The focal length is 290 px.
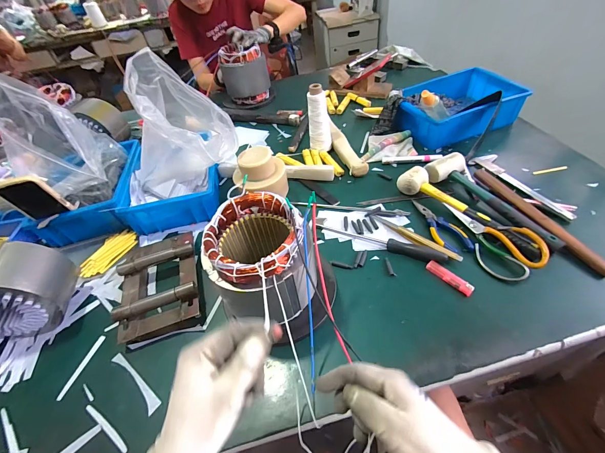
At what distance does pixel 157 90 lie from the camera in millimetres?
628

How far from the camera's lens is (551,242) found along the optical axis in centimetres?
50.1

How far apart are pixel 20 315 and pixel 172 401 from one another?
407 mm

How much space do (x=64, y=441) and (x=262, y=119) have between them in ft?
2.907

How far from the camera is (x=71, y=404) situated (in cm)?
42.8

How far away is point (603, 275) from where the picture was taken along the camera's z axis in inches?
18.77

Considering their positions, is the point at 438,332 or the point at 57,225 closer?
the point at 438,332

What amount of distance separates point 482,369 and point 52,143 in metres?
0.970

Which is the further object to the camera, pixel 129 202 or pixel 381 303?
pixel 129 202

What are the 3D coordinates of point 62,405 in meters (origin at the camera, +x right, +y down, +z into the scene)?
(-0.355, 0.265, 0.428)

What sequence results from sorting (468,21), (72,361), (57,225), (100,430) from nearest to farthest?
(100,430) → (72,361) → (57,225) → (468,21)

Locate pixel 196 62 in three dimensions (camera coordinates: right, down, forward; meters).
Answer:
(-0.463, -0.721, 1.267)

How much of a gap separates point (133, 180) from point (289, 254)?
50.4 centimetres

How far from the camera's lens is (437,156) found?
0.709 m

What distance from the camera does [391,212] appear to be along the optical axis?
613 millimetres

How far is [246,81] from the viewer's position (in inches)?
39.22

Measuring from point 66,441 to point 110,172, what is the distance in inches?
20.23

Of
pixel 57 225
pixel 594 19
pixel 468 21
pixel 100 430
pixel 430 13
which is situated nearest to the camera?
pixel 100 430

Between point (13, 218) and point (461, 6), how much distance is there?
223.8cm

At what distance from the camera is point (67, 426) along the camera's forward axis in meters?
0.410

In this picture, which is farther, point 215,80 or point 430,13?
point 430,13

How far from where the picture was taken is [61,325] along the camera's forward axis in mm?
511

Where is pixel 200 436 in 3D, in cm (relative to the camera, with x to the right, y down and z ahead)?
(-7.9, 16.2, 22.2)
